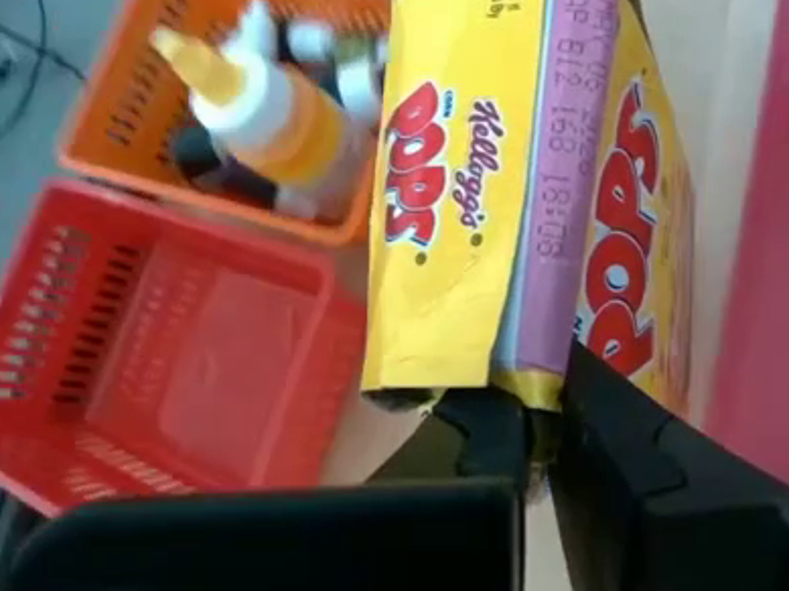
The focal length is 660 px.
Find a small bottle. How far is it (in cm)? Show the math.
Position in the image: (276, 122)
Edges: (225, 149), (295, 71)
Size in the image = sqrt((295 - 225)^2 + (149 - 71)^2) = 105 px
Physical size: about 3.2 cm
Depth = focal length * physical size / size in the image = 660 * 3.2 / 105 = 20.1 cm
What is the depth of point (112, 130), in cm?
28.4
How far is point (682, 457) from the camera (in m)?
0.064
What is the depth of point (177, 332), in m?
0.294
